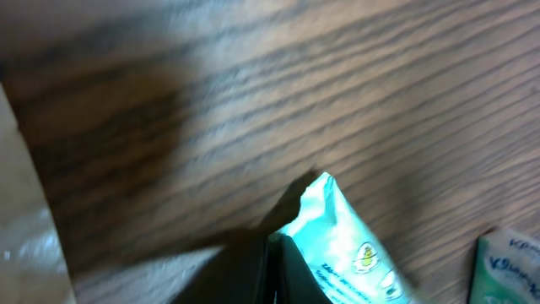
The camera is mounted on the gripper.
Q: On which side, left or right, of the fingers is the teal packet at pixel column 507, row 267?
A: right
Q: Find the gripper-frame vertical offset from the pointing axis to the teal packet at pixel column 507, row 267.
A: down by 5.8 cm
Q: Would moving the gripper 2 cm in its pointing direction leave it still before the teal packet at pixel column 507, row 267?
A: yes
